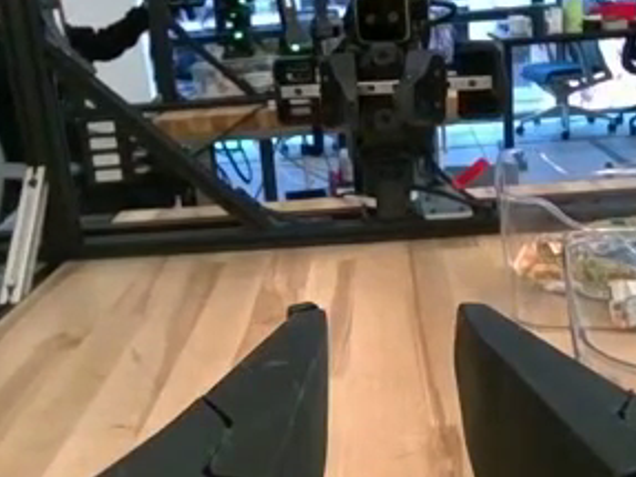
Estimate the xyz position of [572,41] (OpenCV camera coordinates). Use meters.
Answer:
(1.486, -1.149, 4.135)

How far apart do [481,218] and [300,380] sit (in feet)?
2.320

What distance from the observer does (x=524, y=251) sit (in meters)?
0.625

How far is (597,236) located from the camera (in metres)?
0.606

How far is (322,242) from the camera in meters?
0.779

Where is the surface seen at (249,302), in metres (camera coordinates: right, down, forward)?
(-0.060, 0.057, 0.646)

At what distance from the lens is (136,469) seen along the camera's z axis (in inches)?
2.41

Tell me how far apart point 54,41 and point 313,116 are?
0.973 ft

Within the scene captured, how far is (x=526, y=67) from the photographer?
435.5 cm

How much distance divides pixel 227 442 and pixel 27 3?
0.727m

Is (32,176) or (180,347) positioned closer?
(180,347)

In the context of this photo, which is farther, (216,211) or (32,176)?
(216,211)

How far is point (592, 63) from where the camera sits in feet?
14.151

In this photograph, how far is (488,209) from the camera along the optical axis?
0.782 m

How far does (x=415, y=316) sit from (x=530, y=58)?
412.0 centimetres

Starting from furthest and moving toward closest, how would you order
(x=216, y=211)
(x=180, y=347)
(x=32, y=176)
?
1. (x=216, y=211)
2. (x=32, y=176)
3. (x=180, y=347)

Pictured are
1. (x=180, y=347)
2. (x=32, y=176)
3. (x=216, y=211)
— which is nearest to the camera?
(x=180, y=347)

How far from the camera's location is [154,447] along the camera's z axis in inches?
2.56

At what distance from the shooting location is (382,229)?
30.39 inches

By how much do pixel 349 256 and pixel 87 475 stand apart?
1.236 feet

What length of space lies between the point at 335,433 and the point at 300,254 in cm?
32.9

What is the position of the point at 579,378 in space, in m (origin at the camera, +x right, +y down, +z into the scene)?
(0.029, 0.015, 0.079)
